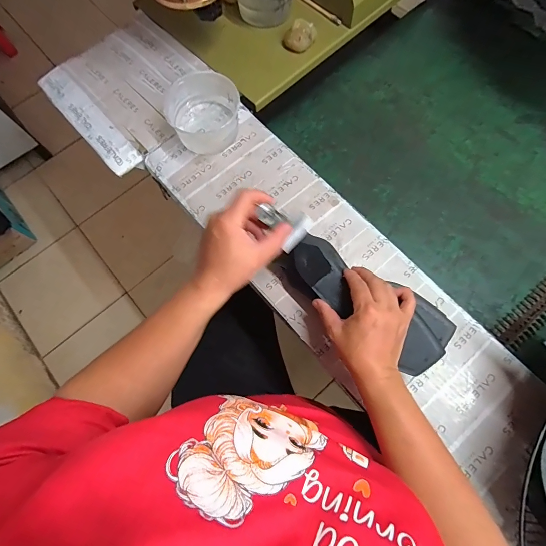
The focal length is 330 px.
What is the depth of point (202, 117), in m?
0.517
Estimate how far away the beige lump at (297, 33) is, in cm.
60.1
